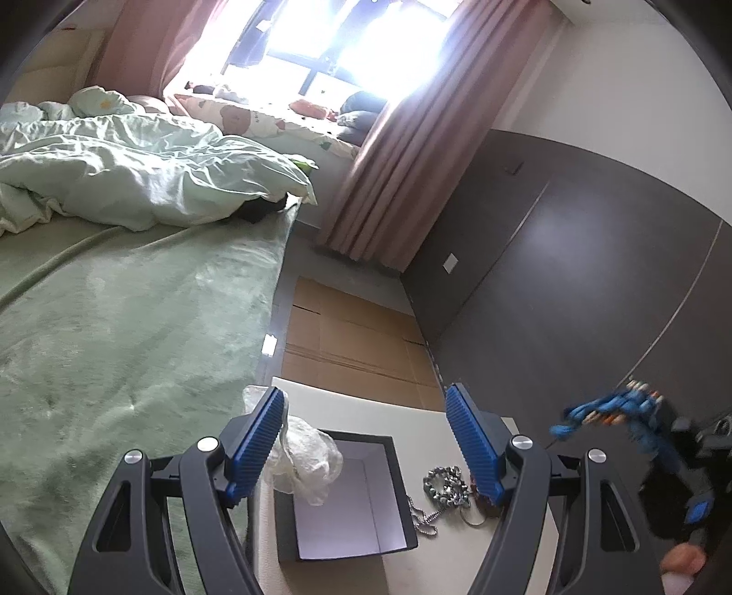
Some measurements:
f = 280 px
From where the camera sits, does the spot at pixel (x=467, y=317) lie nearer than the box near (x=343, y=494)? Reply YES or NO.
NO.

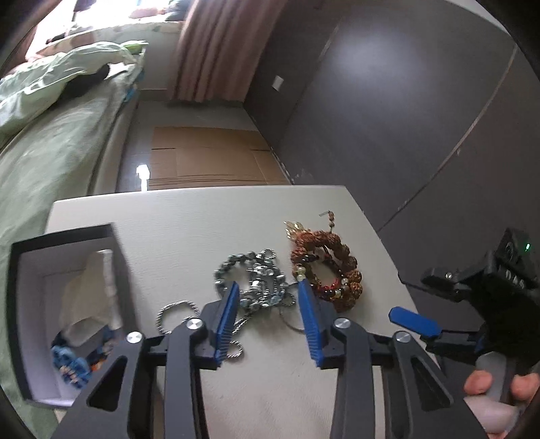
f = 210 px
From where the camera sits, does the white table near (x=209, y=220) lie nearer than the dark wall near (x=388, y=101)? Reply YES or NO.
YES.

